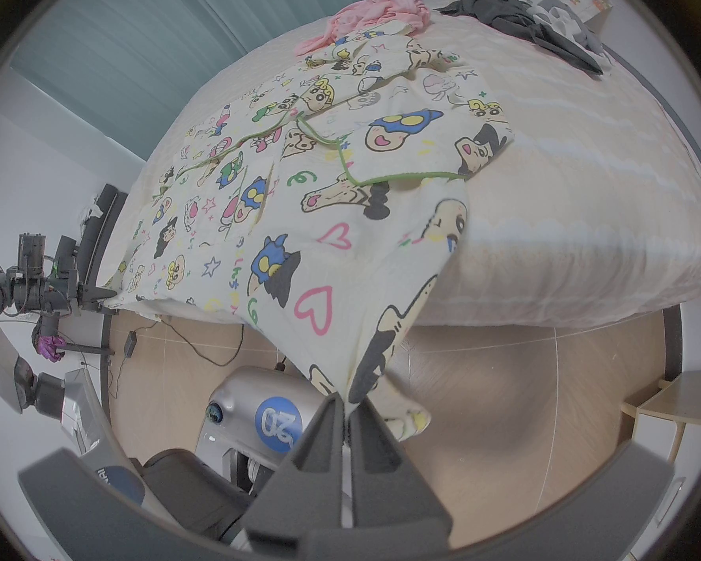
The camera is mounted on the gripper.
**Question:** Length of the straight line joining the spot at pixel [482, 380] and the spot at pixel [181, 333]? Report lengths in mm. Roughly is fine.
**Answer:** 1220 mm

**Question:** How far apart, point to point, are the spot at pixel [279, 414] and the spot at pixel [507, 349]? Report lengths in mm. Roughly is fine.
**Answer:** 535 mm

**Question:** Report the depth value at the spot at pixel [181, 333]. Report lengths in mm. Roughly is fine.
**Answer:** 795 mm

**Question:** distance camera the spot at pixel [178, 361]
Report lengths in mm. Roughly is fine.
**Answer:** 752 mm

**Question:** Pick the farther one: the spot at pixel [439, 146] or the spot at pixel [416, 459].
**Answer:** The spot at pixel [416, 459]

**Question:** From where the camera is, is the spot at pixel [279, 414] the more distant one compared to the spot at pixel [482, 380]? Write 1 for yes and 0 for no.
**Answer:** 0

